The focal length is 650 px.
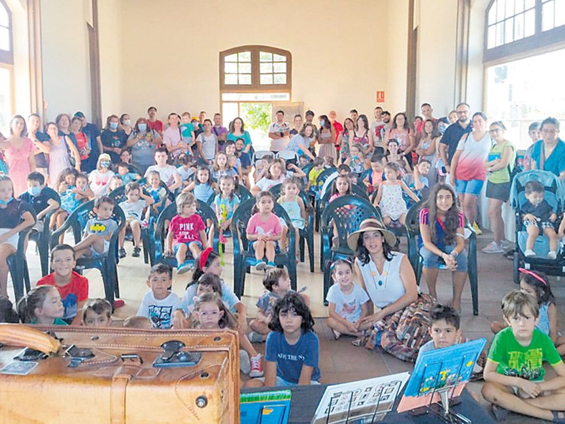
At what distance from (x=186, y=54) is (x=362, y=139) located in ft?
16.6

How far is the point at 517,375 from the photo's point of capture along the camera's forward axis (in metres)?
3.10

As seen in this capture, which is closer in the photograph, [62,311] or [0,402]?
[0,402]

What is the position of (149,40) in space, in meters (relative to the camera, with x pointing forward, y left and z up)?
(13.55, 2.79, 3.61)

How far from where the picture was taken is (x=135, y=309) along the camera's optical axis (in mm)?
4733

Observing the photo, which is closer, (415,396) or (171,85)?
(415,396)

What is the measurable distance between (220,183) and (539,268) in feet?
9.65

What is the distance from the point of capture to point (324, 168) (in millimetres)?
8231

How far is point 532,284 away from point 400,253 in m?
0.82

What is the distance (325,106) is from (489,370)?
11.2 m

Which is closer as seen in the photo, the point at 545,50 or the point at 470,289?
the point at 470,289

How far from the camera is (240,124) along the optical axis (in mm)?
10184

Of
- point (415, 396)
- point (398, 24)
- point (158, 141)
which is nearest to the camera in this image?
point (415, 396)

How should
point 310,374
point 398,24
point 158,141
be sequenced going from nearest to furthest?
point 310,374 → point 158,141 → point 398,24

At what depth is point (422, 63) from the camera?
35.9ft

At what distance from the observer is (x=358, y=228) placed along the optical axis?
533cm

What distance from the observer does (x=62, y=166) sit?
7.88 m

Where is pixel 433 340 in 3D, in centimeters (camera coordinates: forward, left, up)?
(322, -75, -64)

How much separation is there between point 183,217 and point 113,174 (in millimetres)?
2415

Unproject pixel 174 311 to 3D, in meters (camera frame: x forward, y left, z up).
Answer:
(3.84, 0.65, -0.59)

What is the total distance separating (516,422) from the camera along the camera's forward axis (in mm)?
3025

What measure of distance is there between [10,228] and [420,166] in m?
4.57

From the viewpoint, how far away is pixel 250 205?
17.4 ft
